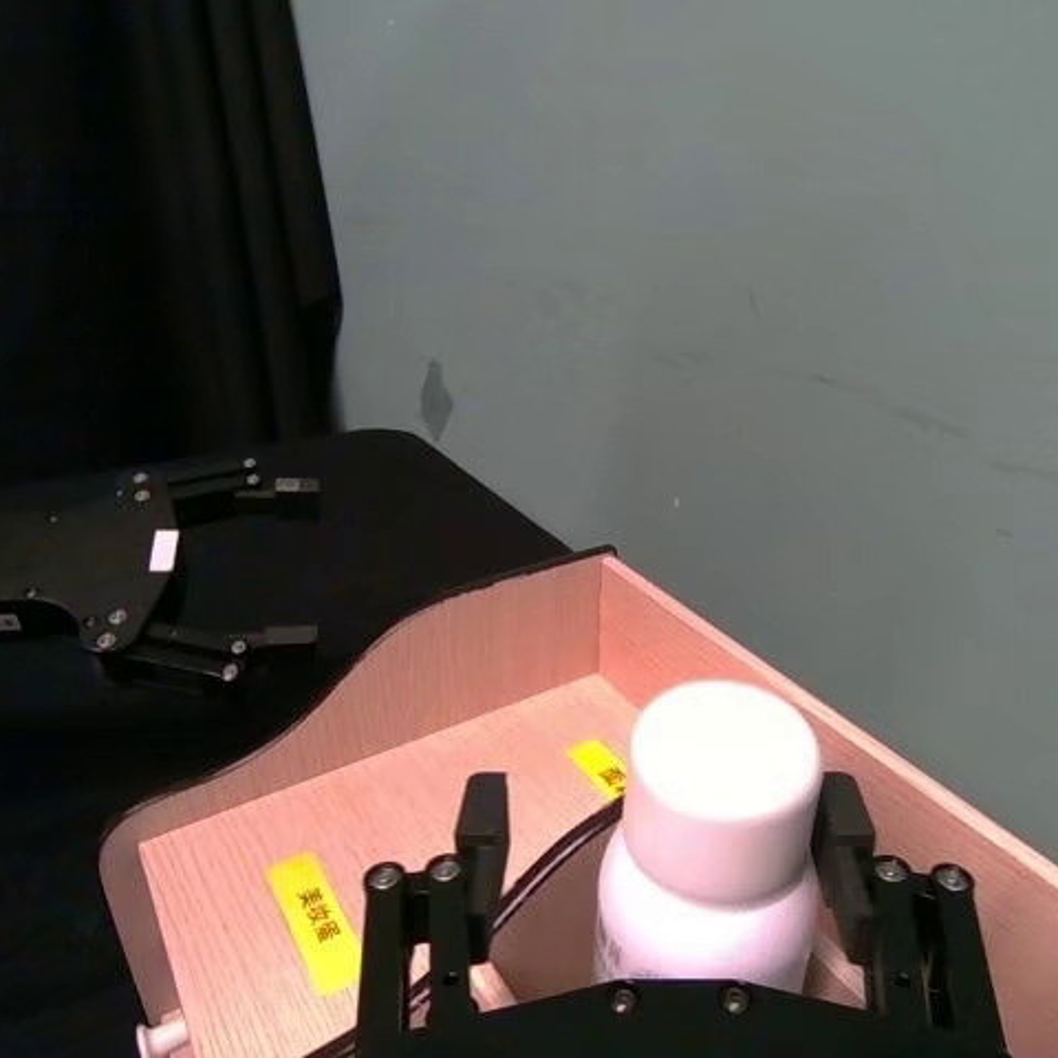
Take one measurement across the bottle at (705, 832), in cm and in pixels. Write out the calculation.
Actual span ≈ 3.6 cm
Endpoints: (619, 828), (810, 839)
Span in the image = √((810 − 619)² + (839 − 828)²) = 191 px
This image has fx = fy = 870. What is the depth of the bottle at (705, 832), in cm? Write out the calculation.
Depth = focal length × actual span ÷ span in the image = 870 × 3.6 ÷ 191 = 16.4 cm
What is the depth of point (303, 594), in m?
0.559
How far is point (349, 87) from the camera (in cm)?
78.3
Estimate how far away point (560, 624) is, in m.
0.334
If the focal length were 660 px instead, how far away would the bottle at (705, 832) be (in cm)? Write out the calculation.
Depth = focal length × actual span ÷ span in the image = 660 × 3.6 ÷ 191 = 12.4 cm
